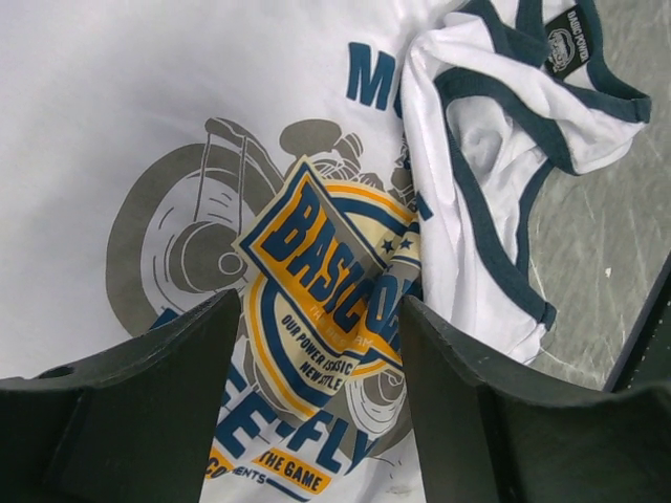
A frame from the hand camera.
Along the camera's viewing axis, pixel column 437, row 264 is 21.2 cm out.
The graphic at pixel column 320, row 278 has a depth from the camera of 20.5 cm.
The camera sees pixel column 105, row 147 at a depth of 15.5 cm.
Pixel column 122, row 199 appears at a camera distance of 15.9 cm.
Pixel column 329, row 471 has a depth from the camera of 22.4 cm.
